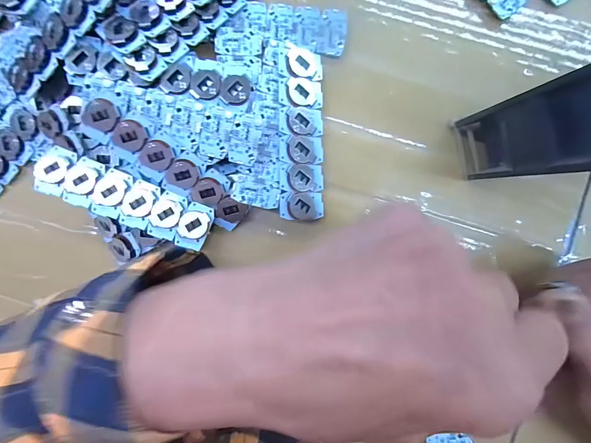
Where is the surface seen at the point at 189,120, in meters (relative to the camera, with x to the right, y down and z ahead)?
(-0.064, -0.061, 0.185)

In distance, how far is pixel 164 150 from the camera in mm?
184

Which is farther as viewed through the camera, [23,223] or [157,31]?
[23,223]

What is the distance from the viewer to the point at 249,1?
0.205m

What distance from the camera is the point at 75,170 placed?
0.188 metres

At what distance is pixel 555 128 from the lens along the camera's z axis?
0.446ft

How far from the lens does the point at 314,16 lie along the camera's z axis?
205 mm

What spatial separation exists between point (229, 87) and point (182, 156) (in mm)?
52

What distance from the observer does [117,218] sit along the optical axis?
19.2 centimetres

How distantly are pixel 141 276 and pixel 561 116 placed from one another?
0.655 feet

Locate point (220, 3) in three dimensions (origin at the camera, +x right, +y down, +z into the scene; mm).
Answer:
(-48, -140, 196)

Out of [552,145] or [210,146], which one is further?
[210,146]

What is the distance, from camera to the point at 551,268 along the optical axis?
0.587 ft

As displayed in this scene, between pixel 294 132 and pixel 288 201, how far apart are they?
0.044 metres

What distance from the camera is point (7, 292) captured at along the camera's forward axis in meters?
0.245

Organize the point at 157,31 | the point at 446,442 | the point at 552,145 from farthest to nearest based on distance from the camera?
the point at 446,442
the point at 157,31
the point at 552,145

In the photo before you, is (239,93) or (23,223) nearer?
(239,93)

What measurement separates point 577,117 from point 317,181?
0.129 metres

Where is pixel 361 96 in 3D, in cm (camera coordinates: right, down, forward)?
(4.6, -8.7, 21.1)

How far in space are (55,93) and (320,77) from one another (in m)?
0.174

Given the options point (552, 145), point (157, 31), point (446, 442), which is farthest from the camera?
point (446, 442)

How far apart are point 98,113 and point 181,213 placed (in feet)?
0.237

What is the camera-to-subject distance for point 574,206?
8.04 inches
